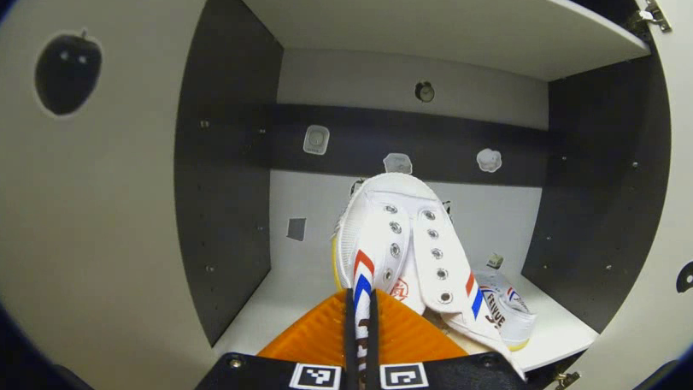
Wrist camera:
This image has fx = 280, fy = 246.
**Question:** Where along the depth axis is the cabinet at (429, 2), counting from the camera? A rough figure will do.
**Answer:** 8 inches

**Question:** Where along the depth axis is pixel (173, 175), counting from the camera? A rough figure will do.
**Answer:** 6 inches

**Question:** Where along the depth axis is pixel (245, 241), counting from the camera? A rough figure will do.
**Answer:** 14 inches

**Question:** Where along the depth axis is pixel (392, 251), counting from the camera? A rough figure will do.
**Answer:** 7 inches

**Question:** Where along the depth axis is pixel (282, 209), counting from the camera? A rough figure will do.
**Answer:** 17 inches

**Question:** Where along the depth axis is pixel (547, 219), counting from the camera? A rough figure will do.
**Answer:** 15 inches

